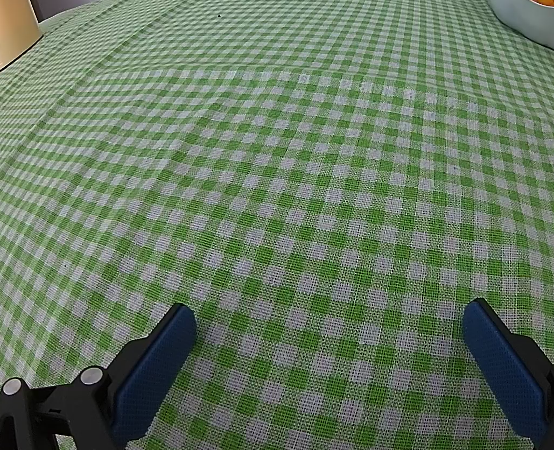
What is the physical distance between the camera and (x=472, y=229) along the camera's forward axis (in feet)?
0.42

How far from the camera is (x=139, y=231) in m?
0.15

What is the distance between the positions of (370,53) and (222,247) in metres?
0.18

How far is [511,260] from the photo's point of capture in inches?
4.60

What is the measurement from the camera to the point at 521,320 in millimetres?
102

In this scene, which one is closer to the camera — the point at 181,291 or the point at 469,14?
the point at 181,291

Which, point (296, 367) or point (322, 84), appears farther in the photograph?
point (322, 84)

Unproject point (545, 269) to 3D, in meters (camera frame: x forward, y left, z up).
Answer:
(0.110, -0.117, -0.022)

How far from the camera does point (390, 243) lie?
0.13 meters

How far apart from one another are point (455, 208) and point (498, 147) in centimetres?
5.8

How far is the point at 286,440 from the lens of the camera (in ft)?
0.32

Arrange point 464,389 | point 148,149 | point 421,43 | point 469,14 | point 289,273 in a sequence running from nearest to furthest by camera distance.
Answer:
point 464,389 < point 289,273 < point 148,149 < point 421,43 < point 469,14

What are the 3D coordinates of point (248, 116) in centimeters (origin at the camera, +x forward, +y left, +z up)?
(19.0, 1.8, 6.4)

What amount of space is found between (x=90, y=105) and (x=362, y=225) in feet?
0.79

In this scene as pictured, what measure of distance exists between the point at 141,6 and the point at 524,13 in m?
0.50

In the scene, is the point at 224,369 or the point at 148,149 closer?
the point at 224,369

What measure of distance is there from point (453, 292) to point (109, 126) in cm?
23.5

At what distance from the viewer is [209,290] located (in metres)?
0.13

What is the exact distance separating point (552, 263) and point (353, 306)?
96mm

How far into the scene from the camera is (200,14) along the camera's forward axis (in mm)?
315

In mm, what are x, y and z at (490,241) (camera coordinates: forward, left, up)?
(124, -93, -8)

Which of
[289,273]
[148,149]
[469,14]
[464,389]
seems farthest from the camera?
[469,14]

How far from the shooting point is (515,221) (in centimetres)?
12.7
